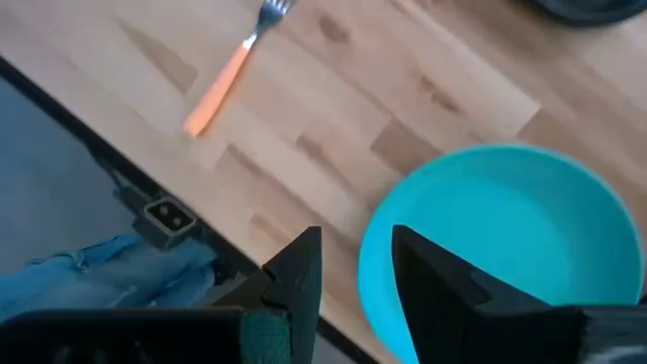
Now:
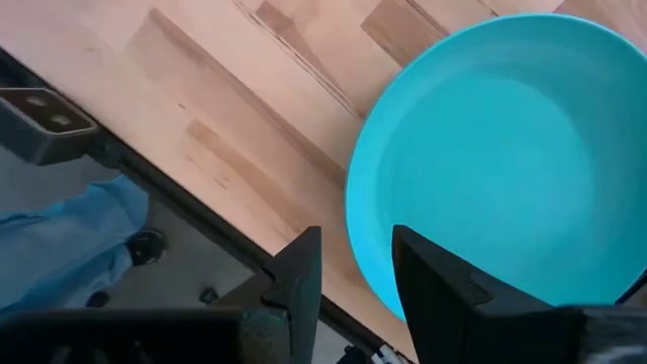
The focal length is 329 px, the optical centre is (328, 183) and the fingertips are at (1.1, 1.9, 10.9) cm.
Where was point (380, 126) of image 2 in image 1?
[388, 215]
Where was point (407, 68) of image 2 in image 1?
[409, 177]
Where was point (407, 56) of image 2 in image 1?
[408, 168]
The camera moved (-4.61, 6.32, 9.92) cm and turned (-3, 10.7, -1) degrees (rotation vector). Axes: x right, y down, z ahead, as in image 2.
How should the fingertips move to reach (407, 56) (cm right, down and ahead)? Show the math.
Same point in image 1: (408, 168)
Lens distortion: small
Corrected for the turn = (408, 168) rotated by (3, -10.7, 1) degrees = (346, 152)
Disparity in y = 152 - 56 = 96 px
Pixels from centre = 152 - 183 = -31 px
Depth = (focal length * move down - pixels from centre * move ahead) / disparity = (329 * 6.32 - (-31) * 9.92) / 96 = (2079.28 - (-307.52)) / 96 = 2386.8 / 96 = 24.9 cm
Right of the camera = (x - centre x) * depth / focal length = (407 - 328) * 24.9 / 329 = 6.0 cm
Down from the camera = (y - centre y) * depth / focal length = (56 - 183) * 24.9 / 329 = -9.6 cm
From the fingertips = (right, down, depth) - fingertips = (6.0, -9.6, 24.9) - (1.1, 1.9, 10.9) = (4.9, -11.5, 14.0) cm
If I closed now, would that point be between the fingertips? no
